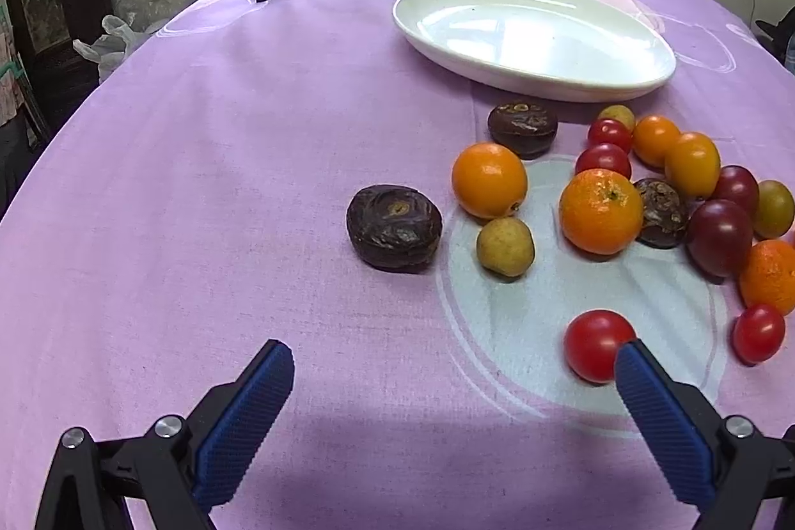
Question: Looking at the picture, what's the actual width of the dark wrinkled fruit near 393,225?
Answer: 0.043 m

Question: What's the distance to the small orange near 599,204 from the camera position?
Answer: 0.176 m

Question: The white plate and the dark wrinkled fruit near 393,225: which is further from the camera?
Answer: the white plate

